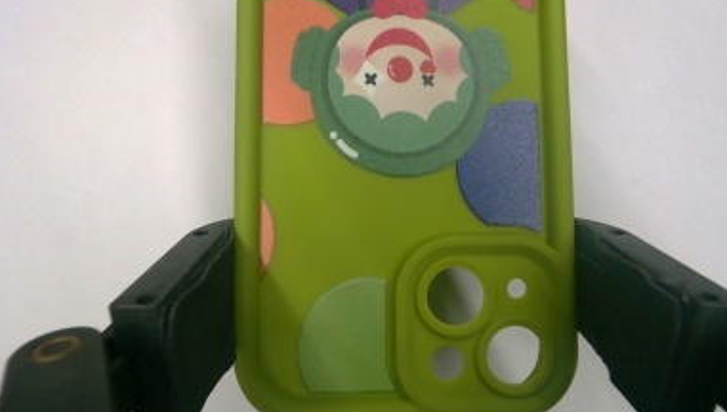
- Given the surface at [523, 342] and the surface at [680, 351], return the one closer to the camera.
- the surface at [680, 351]
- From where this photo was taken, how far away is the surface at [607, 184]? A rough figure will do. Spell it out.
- six inches
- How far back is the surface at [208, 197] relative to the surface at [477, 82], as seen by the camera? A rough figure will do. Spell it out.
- two inches
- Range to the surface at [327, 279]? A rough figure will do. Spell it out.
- three inches
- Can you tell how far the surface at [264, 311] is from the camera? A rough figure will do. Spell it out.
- three inches
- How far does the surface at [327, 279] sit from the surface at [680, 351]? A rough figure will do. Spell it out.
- two inches
